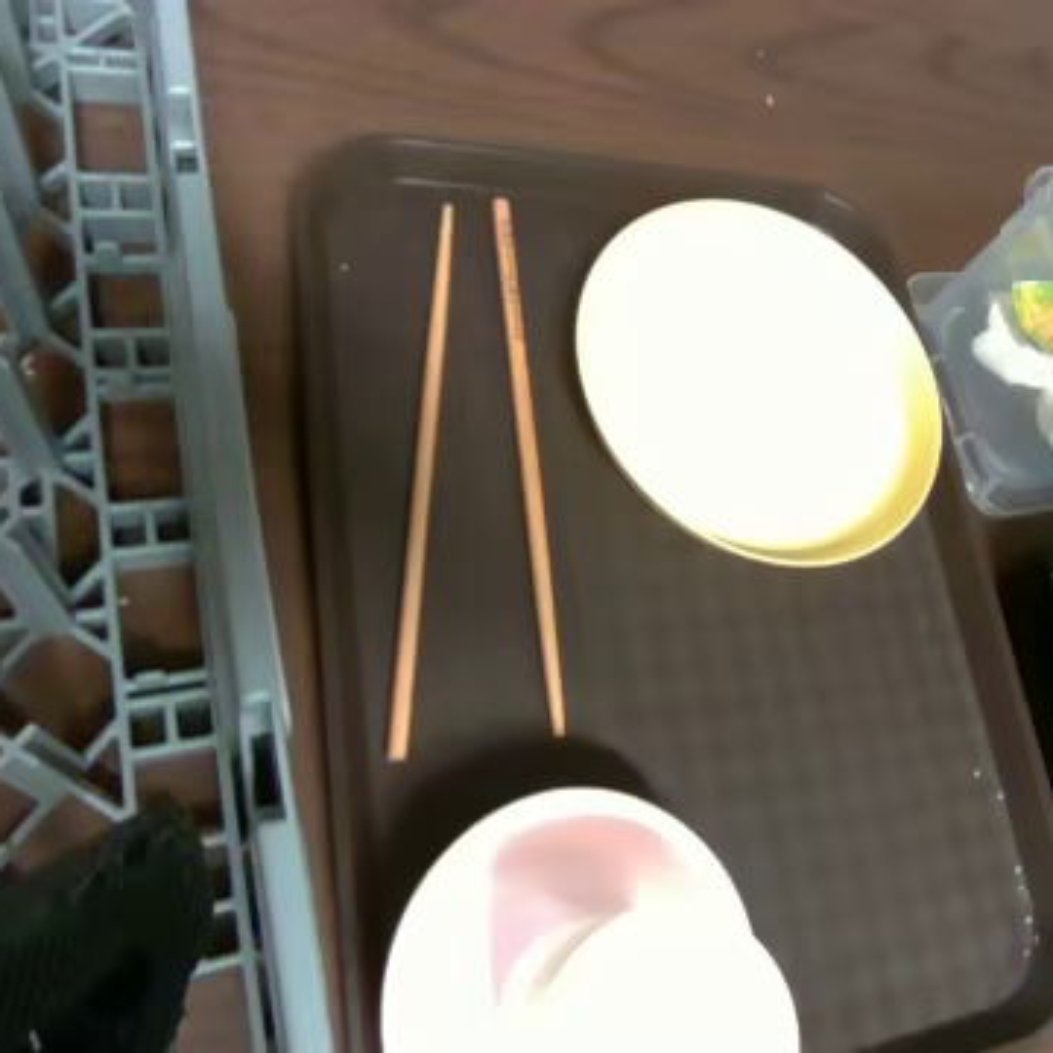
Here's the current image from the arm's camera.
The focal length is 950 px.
Input: Say someone nudges the yellow plate at column 759, row 381 straight away from the middle of the picture. Would it slide right or left?
Output: right
Input: Is the pixel column number of the yellow plate at column 759, row 381 lower than that of the image's centre column?
Output: no
